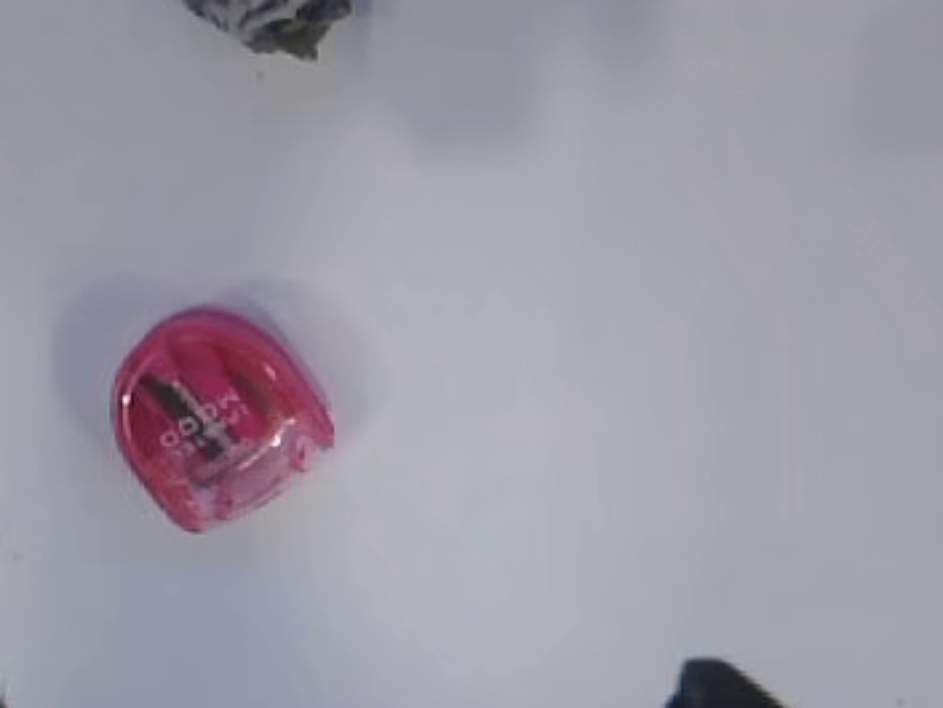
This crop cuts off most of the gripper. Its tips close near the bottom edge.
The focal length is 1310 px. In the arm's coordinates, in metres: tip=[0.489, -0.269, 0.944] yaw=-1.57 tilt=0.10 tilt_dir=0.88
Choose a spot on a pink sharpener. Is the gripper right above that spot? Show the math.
Pink sharpener: at (223, 423)
Going straight down, the gripper lands at: (368, 291)
Offset right in the image ≈ -0.027 m
Offset up in the image ≈ -0.022 m
Image right, in the arm's axes = (cos(yaw), sin(yaw)) = (cos(-1.57), sin(-1.57)) = (0.001, -1.000)
Image up, in the arm's axes = (-sin(yaw), cos(yaw)) = (1.000, 0.001)
Move = offset right × image right + offset up × image up = -0.027 × (0.001, -1.000) + (-0.022) × (1.000, 0.001) = (-0.022, 0.027) m
New position = tip + move = (0.489, -0.269) + (-0.022, 0.027) = (0.467, -0.242) m
Length of the move = √((-0.022)² + 0.027²) = 0.035 m
Lined up (within 0.02 m)? 0.035 ≥ 0.02, so no
